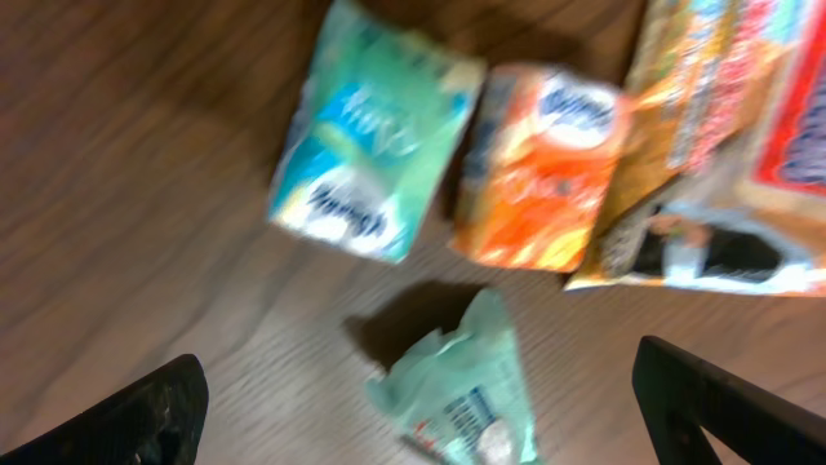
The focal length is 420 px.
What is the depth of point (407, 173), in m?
0.136
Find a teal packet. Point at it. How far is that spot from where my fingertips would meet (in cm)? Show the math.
Where the fingertips would meet: at (408, 384), depth ≈ 9.5 cm
Teal packet: at (391, 88), depth ≈ 12.8 cm
Ahead = object depth − fingertip depth = 12.8 − 9.5 = 3.3 cm
Right of the fingertips ≈ -0.5 cm
Down from the fingertips ≈ -7.8 cm
Straight-line distance = √(ahead² + right² + down²) = √(3.3² + (-0.5)² + (-7.8)²) = 8.5 cm
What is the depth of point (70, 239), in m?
0.148
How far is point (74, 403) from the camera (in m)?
0.167
